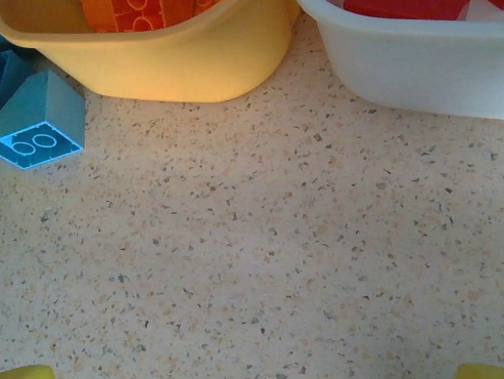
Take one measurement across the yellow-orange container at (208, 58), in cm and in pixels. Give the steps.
Physical size ~ 13.3 cm
Edges: (16, 44), (288, 44)
Apparent size = 288 - 16 = 272 px
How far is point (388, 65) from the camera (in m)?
0.148
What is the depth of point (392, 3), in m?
0.167
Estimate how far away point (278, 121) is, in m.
0.207
